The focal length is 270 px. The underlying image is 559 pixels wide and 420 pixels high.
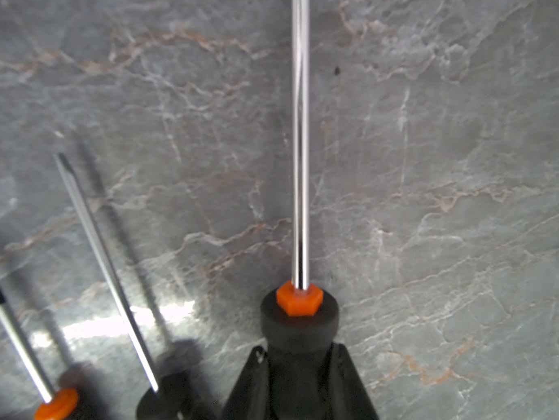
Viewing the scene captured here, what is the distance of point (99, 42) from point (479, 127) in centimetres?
11.8

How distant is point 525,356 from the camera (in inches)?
5.25

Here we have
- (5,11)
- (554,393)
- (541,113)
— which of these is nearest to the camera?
(5,11)

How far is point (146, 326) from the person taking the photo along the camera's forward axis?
0.318 feet

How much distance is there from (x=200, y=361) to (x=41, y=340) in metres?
0.051

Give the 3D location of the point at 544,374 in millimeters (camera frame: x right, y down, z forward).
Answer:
(143, 83, 141)

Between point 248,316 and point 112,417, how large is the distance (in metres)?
0.063

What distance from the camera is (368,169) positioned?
9.1 cm

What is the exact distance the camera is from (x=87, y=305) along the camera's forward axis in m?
0.092

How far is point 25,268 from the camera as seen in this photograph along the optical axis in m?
0.085

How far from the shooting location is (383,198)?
0.095 metres

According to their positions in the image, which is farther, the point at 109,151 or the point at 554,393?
the point at 554,393

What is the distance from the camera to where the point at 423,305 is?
113 mm

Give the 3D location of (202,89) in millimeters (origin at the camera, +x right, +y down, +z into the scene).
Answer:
(-21, -31, 77)

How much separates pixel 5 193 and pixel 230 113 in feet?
0.211

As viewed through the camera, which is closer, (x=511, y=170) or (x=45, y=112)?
(x=45, y=112)

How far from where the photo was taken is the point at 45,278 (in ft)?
0.286
